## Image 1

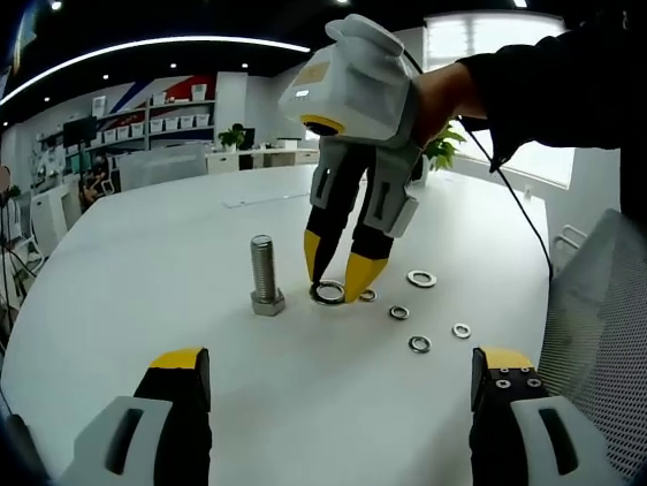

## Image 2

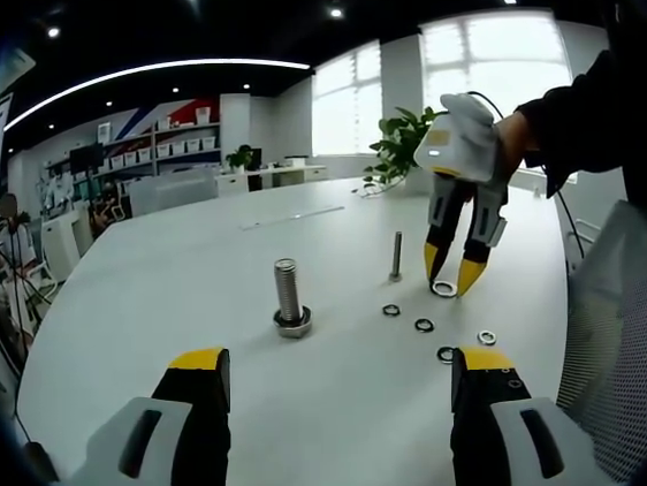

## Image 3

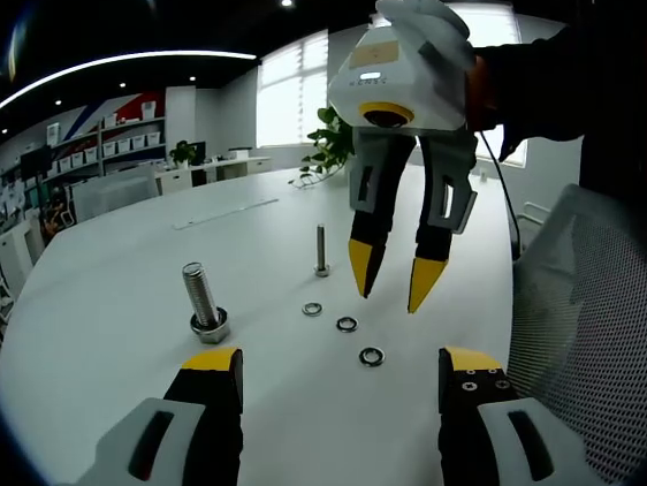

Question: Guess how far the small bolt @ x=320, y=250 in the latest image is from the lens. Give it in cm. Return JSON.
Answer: {"estimate_cm": 27.6}

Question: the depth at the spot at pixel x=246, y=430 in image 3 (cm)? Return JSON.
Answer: {"estimate_cm": 11.1}

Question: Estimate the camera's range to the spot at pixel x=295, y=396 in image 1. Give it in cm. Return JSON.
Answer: {"estimate_cm": 13.2}

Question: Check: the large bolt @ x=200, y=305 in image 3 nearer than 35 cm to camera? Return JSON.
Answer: {"estimate": true}

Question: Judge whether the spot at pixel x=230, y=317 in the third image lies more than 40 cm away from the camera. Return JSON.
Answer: {"estimate": false}

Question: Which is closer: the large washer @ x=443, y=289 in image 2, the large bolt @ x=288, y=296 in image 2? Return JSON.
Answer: {"estimate": "large bolt"}

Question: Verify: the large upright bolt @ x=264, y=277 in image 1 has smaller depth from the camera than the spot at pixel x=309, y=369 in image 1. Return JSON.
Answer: {"estimate": false}

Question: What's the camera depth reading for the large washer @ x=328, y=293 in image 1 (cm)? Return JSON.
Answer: {"estimate_cm": 21.8}

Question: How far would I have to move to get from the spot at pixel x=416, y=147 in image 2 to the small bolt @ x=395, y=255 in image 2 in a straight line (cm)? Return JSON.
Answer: {"estimate_cm": 68.6}

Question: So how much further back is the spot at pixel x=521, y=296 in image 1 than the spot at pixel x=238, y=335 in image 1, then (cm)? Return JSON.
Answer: {"estimate_cm": 4.9}

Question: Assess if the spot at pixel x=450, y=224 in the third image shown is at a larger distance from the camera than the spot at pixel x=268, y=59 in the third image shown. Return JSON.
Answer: {"estimate": false}

